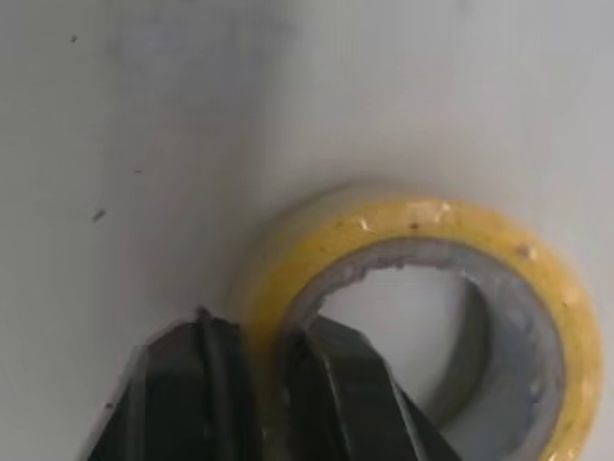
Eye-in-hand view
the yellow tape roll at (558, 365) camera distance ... 100mm
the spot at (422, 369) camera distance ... 106mm
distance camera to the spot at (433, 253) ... 95mm
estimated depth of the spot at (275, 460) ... 98mm
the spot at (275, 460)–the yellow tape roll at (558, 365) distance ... 41mm
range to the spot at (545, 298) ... 98mm
